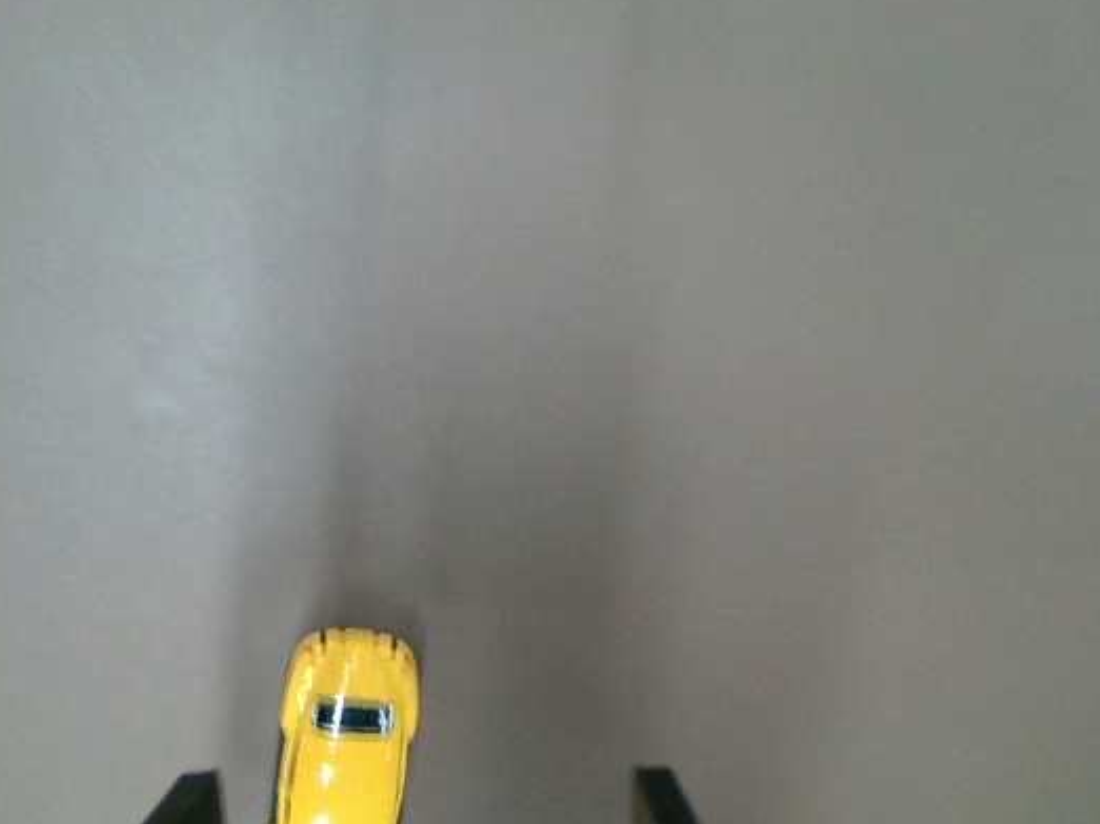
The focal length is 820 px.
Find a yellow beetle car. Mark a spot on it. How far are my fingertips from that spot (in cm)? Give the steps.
Where the fingertips would meet: at (431, 791), depth: about 16.4 cm
Yellow beetle car: at (350, 696), depth: about 24.8 cm
Forward = object depth - fingertip depth = 24.8 - 16.4 = 8.4 cm
Right of the fingertips: about -3.0 cm
Down from the fingertips: about 0.2 cm
Total distance = sqrt(forward^2 + right^2 + down^2) = sqrt(8.4^2 + (-3.0)^2 + 0.2^2) = 8.9 cm
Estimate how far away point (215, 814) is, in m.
0.15
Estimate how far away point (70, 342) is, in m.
0.28
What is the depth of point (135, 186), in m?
0.27
